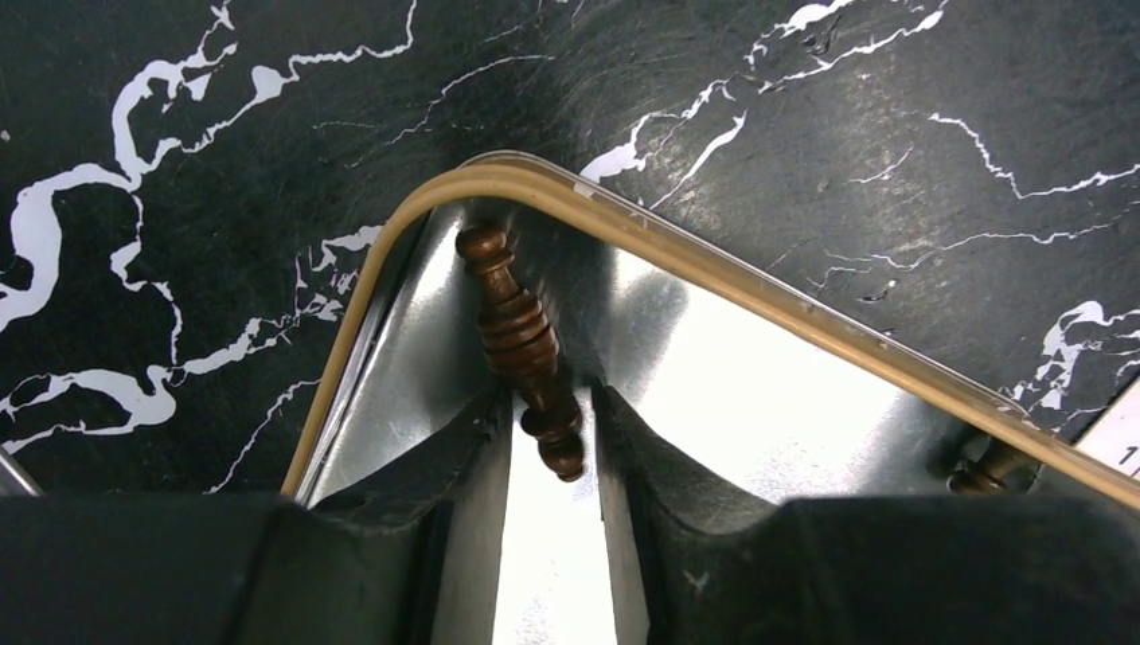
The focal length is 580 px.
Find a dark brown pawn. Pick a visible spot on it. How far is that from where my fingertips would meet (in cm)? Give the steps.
Where the fingertips would meet: at (550, 397), depth ≈ 14.9 cm
Dark brown pawn: at (520, 343), depth ≈ 12.9 cm
Ahead = object depth - fingertip depth = 12.9 - 14.9 = -2.0 cm
Right of the fingertips ≈ -0.6 cm
Down from the fingertips ≈ -1.4 cm
Distance = √(ahead² + right² + down²) = √((-2.0)² + (-0.6)² + (-1.4)²) = 2.5 cm
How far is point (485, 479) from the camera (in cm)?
10.0
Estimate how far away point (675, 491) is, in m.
0.08
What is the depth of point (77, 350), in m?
0.15
